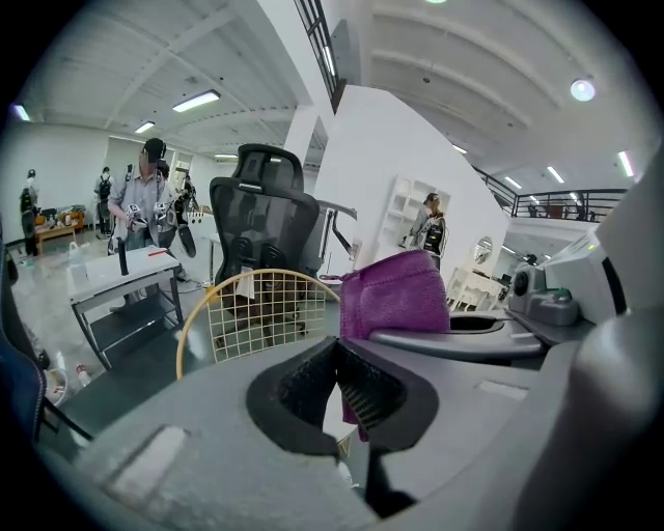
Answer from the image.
what is distance of the black office chair located at <264, 224> to the camera
approx. 61.4 centimeters
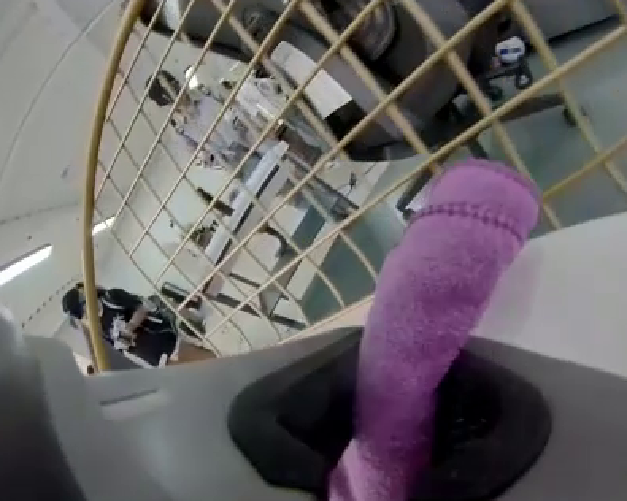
what is distance of the cloth located at <446, 271> to the camera
approx. 6.2 centimeters
